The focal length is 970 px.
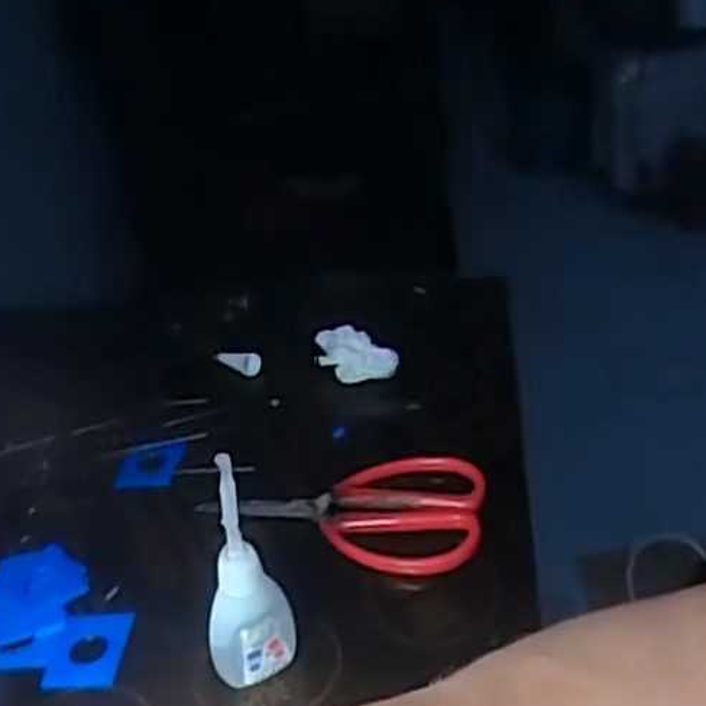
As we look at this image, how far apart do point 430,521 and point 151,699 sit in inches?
6.05

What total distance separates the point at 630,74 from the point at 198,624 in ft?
6.339

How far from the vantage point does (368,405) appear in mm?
590

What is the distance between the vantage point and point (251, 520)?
0.488 metres

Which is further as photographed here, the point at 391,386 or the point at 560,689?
the point at 391,386

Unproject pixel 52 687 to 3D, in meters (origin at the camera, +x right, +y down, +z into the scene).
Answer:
(-0.129, 0.144, 0.415)

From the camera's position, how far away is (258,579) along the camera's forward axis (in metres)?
0.385

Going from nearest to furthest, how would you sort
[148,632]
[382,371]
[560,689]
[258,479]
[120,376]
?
[560,689], [148,632], [258,479], [382,371], [120,376]

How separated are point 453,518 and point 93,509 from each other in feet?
0.622

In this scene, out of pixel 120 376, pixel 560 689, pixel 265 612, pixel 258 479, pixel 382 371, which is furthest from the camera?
pixel 120 376

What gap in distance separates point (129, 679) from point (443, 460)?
0.189 meters

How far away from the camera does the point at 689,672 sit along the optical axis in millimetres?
334

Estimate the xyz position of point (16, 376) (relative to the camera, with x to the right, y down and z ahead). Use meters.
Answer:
(-0.248, 0.018, 0.712)

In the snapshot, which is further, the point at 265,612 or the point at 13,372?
the point at 13,372

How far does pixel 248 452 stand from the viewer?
0.531 meters

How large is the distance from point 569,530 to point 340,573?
1.595 meters

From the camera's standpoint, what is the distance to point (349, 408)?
58.8 cm

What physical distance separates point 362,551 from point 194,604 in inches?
3.23

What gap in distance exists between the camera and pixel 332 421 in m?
0.575

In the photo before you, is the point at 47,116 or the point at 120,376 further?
the point at 47,116

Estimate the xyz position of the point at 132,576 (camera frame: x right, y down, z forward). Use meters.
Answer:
(-0.107, 0.108, 0.467)

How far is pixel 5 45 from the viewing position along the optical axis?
0.654 m

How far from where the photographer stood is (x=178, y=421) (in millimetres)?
571
